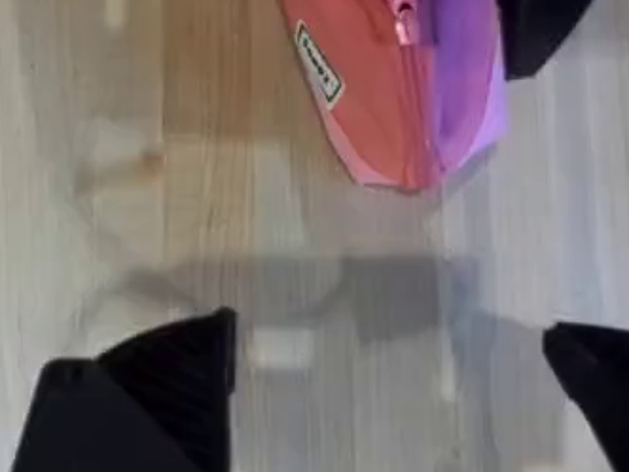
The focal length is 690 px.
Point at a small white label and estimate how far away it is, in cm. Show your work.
Position in the image: (328, 84)
Edges: (296, 31), (338, 99)
Apparent size = √((338 − 296)² + (99 − 31)²) = 80 px
Real size ≈ 3.7 cm
Depth = focal length × real size ÷ apparent size = 690 × 3.7 ÷ 80 = 31.9 cm
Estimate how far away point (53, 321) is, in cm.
34.8
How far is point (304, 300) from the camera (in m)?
0.337
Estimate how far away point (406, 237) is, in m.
0.335
